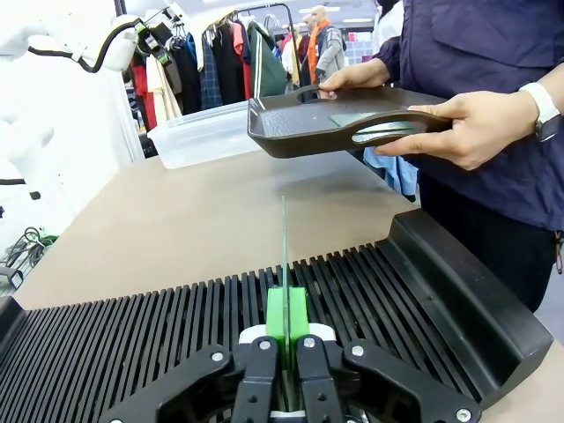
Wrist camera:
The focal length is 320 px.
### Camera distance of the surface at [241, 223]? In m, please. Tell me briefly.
From where the picture was taken, the surface at [241, 223] is about 0.422 meters away.

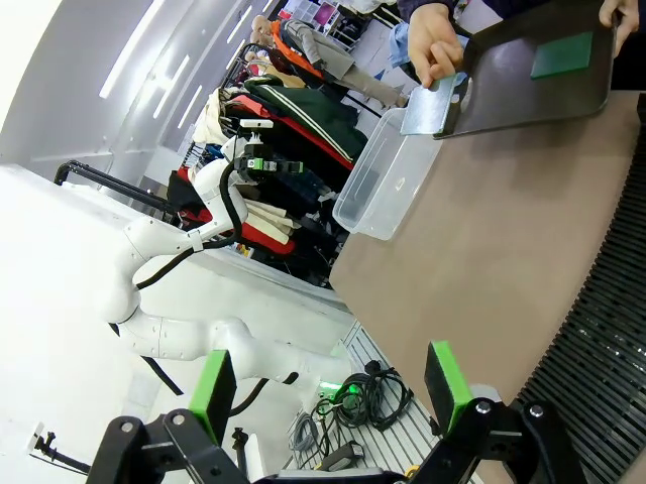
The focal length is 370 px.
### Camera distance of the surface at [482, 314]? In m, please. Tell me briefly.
From where the picture was taken, the surface at [482, 314] is about 0.518 meters away.

